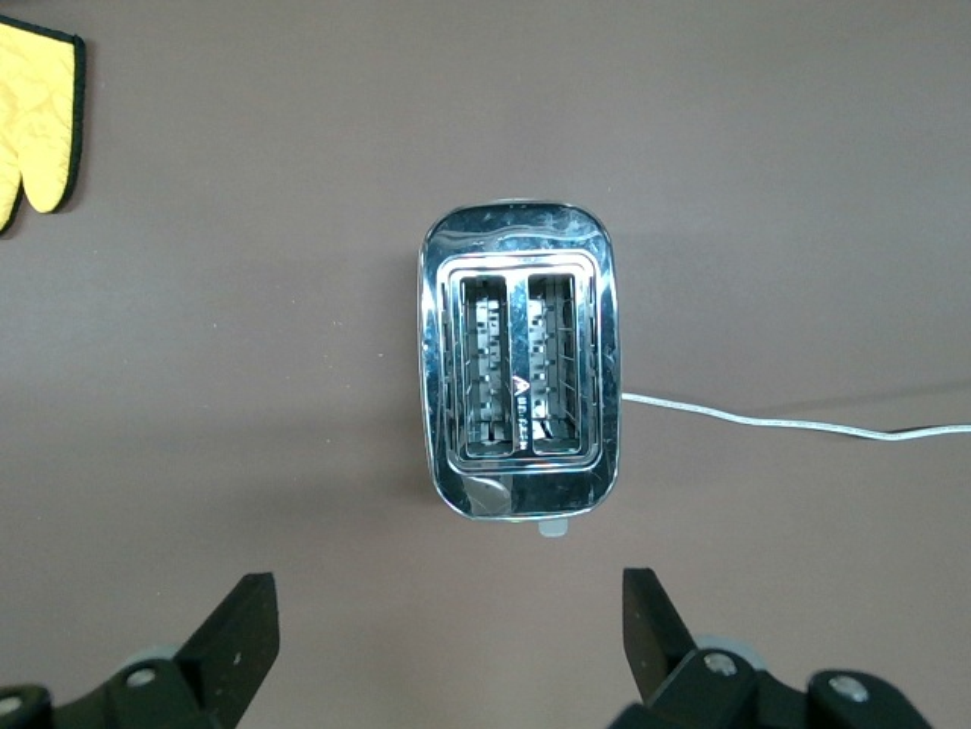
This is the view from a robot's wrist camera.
distance from camera to the toaster? (in centimetres) 45.8 cm
Measure the toaster for me, longest side. (in centimetres) 24.3 cm
What does the toaster measure across? (in centimetres) 15.4 cm
